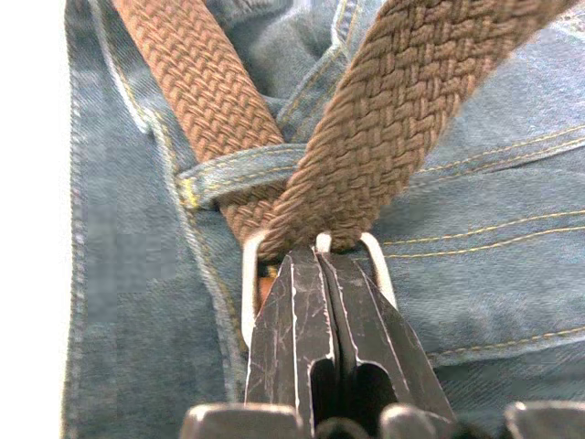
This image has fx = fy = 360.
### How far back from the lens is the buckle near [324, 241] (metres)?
0.095m

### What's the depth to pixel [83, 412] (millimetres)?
89mm

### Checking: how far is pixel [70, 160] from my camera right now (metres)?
0.129m

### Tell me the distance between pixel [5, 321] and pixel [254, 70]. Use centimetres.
11.9cm

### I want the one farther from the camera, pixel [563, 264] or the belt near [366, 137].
Pixel [563, 264]

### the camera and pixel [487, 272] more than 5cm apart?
Yes

